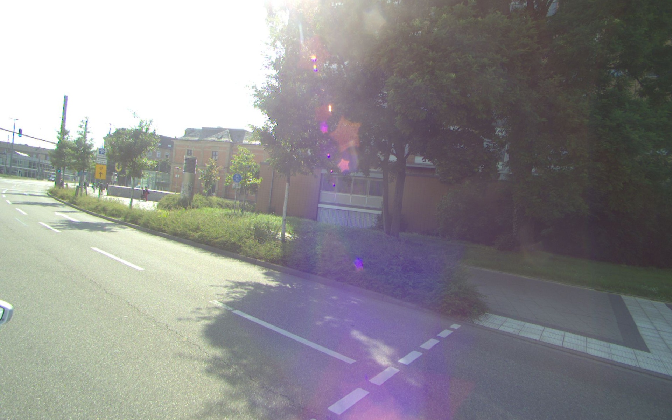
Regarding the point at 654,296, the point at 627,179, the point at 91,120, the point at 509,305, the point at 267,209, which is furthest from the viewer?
the point at 267,209

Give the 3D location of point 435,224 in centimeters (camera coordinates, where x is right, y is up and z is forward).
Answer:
(764, -38, 2705)

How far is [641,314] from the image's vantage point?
25.4 ft

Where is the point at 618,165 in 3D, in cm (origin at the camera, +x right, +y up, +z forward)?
(887, 165, 1090)

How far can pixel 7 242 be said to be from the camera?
7.91m

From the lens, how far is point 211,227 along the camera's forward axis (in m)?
12.1

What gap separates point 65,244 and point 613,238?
73.4 ft

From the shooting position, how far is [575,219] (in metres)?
18.6

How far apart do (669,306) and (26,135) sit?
52224mm

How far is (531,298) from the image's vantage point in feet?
27.1

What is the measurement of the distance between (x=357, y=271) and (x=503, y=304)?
324 cm

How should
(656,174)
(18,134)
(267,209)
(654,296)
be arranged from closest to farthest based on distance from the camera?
(654,296), (656,174), (267,209), (18,134)

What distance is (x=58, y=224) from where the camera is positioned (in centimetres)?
1250

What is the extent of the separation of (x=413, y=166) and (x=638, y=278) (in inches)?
1139

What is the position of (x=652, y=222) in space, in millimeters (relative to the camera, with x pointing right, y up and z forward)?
(15920, -151, 17475)

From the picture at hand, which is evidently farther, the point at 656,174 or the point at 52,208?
the point at 52,208

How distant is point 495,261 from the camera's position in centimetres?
1306

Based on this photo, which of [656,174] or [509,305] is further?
[656,174]

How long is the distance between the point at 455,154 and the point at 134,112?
50.1 feet

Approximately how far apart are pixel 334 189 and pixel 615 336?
25181 millimetres

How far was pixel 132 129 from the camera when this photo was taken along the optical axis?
16892 mm

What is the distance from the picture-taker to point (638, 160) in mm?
11980

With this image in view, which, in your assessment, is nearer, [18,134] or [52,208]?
[52,208]
